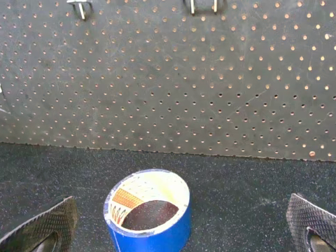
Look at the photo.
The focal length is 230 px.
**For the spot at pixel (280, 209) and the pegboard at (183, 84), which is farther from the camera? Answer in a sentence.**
For the spot at pixel (280, 209) versus the pegboard at (183, 84), the deeper object is the pegboard at (183, 84).

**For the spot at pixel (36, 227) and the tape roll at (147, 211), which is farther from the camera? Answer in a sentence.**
For the spot at pixel (36, 227) versus the tape roll at (147, 211), the deeper object is the tape roll at (147, 211).

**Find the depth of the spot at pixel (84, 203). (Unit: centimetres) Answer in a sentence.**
The camera is separated from the spot at pixel (84, 203) by 31.1 centimetres.

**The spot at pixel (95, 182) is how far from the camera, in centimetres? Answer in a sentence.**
The z-distance from the camera to the spot at pixel (95, 182) is 34.6 centimetres.

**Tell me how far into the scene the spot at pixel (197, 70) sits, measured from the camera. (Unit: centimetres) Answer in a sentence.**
From where the picture was taken, the spot at pixel (197, 70) is about 32.5 centimetres away.

